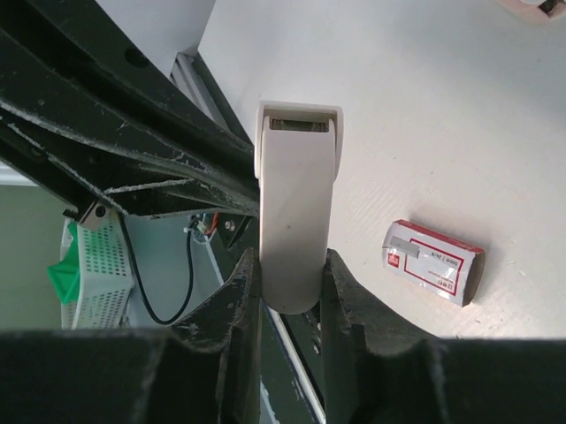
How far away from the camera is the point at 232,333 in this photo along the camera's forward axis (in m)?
0.07

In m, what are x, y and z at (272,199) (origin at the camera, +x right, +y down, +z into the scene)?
(-0.003, -0.004, 0.116)

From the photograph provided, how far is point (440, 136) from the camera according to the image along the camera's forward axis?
0.894 ft

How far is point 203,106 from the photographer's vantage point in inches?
23.46

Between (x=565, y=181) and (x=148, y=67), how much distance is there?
22.5cm

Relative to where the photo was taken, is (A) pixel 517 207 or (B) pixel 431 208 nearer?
(A) pixel 517 207

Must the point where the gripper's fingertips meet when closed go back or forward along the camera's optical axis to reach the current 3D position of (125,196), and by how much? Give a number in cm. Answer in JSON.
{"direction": "forward", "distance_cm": 3.7}

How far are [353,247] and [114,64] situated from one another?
0.24m

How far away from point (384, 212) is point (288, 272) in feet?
0.66

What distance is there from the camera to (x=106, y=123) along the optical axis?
0.476 ft

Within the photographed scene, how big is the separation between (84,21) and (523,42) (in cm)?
24.3

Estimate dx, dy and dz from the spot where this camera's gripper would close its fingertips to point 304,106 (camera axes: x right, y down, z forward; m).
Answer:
(0.002, -0.050, -0.031)

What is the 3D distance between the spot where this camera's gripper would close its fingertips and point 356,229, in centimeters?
19.3

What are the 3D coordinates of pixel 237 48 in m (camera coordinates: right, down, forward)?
(-0.063, -0.227, 0.529)

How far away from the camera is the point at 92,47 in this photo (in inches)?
5.69

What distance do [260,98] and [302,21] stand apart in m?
0.10

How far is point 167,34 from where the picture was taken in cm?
66.5

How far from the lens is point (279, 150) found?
11.2 cm

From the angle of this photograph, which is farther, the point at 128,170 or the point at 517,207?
the point at 517,207

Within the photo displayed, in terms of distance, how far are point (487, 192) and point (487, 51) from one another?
95 mm

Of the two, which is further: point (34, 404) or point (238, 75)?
point (238, 75)

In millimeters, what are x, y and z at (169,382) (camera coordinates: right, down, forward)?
(-13, 19, 42)

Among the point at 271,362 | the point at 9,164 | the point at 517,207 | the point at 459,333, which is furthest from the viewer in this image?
the point at 271,362

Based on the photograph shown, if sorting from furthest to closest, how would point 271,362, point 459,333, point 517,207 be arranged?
point 271,362
point 459,333
point 517,207

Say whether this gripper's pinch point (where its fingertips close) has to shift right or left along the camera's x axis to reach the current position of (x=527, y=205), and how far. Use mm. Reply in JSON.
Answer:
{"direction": "right", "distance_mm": 144}

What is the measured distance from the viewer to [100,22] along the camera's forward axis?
0.15 metres

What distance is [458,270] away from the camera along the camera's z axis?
0.781ft
